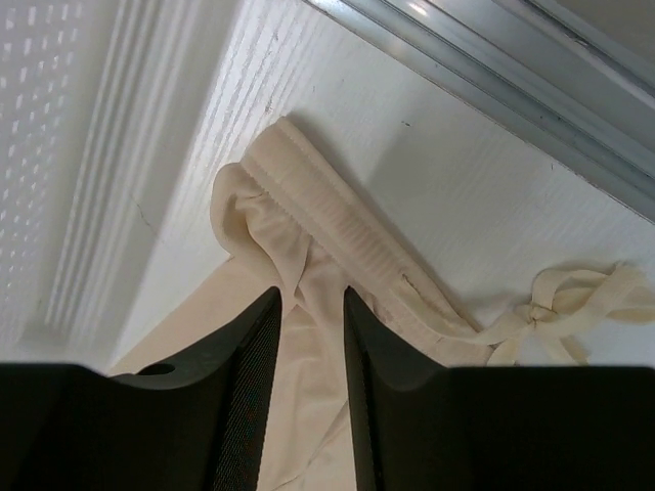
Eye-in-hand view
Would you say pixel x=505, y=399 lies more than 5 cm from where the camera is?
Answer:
No.
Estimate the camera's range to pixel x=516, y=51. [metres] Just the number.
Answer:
0.193
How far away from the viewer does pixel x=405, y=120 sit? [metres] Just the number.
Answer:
0.198
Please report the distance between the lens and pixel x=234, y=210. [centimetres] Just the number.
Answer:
19.5
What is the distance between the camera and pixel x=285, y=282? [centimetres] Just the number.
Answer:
21.3
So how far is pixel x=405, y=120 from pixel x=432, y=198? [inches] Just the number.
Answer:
1.7
